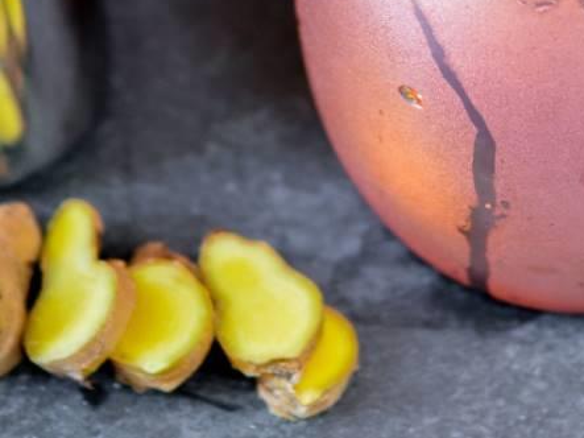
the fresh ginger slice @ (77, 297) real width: 1.5cm
